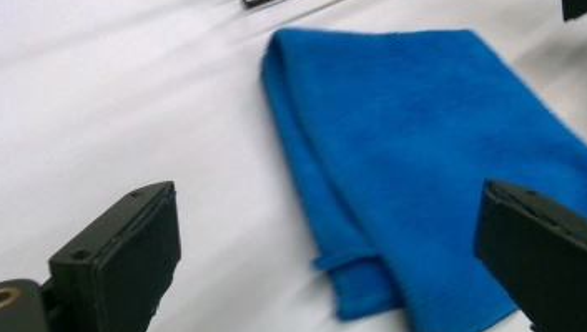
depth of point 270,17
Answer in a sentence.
The distance from the camera to point 270,17 comes out to 245 mm.
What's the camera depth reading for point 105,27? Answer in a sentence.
The distance from the camera to point 105,27 is 217 mm.
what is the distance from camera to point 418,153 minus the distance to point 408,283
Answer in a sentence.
The distance from the camera to point 418,153 minus the distance to point 408,283 comes out to 39 mm.
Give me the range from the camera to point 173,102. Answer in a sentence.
Along the camera's viewing axis, point 173,102 is 193 mm out.
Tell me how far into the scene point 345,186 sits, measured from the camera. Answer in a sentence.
Point 345,186 has a depth from the camera of 165 mm.
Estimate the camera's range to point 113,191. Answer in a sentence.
From the viewpoint of this photo, point 113,191 is 159 mm away.
